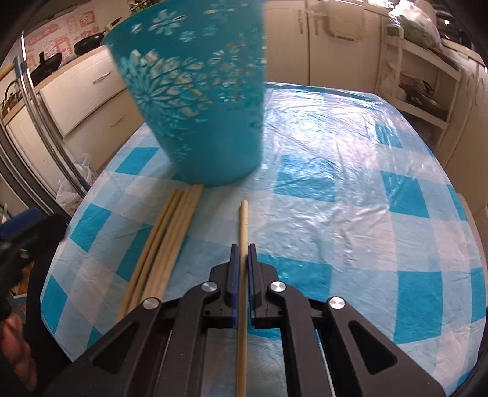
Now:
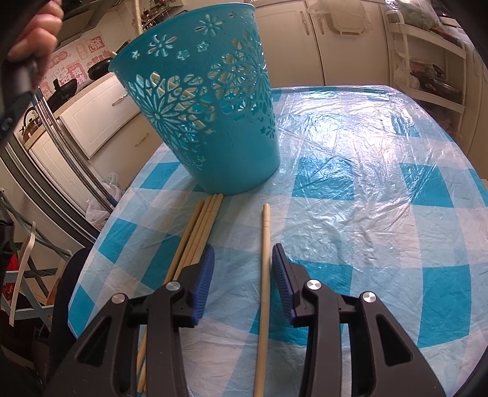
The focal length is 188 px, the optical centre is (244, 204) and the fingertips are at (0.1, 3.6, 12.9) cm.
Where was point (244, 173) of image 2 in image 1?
[227, 166]
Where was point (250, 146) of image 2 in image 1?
[238, 139]
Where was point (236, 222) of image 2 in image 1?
[216, 215]
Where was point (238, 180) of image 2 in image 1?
[220, 171]
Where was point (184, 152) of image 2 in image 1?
[168, 139]
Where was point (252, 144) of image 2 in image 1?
[239, 137]
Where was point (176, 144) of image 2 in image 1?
[161, 130]
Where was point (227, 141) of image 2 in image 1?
[215, 132]
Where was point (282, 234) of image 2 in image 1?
[263, 230]
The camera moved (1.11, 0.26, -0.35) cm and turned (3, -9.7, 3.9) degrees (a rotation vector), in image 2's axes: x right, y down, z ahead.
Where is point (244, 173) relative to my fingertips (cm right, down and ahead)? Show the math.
In image 1: (227, 166)
Lens distortion: small
Without the rotation = (227, 166) rotated by (-3, 9.7, -3.9) degrees = (257, 176)
Shift in x = 257 - 244 = 13 px
Pixels from centre = 257 - 244 = 13 px
Depth = (focal length × move right - pixels from centre × move ahead) / shift = (188 × 1.11 - 13 × (-0.35)) / 13 = (208.68 - (-4.55)) / 13 = 213.23 / 13 = 16.4 cm
Right of the camera = (x - centre x) × depth / focal length = (244 - 244) × 16.4 / 188 = 0.0 cm
Down from the camera = (y - centre y) × depth / focal length = (173 - 204) × 16.4 / 188 = -2.7 cm
Offset = (right, down, depth) - fingertips = (0.0, -2.7, 16.4) - (0.1, 3.6, 12.9) = (-0.1, -6.3, 3.5) cm
Between the fingers? no
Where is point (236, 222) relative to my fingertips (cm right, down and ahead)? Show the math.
In image 1: (216, 215)
Lens distortion: small
Without the rotation = (216, 215) rotated by (-3, 9.7, -3.9) degrees = (249, 226)
Shift in x = 249 - 236 = 13 px
Pixels from centre = 249 - 244 = 5 px
Depth = (focal length × move right - pixels from centre × move ahead) / shift = (188 × 1.11 - 5 × (-0.35)) / 13 = (208.68 - (-1.75)) / 13 = 210.43 / 13 = 16.2 cm
Right of the camera = (x - centre x) × depth / focal length = (236 - 244) × 16.2 / 188 = -0.7 cm
Down from the camera = (y - centre y) × depth / focal length = (222 - 204) × 16.2 / 188 = 1.6 cm
Offset = (right, down, depth) - fingertips = (-0.7, 1.6, 16.2) - (0.1, 3.6, 12.9) = (-0.8, -2.0, 3.3) cm
Between the fingers? no
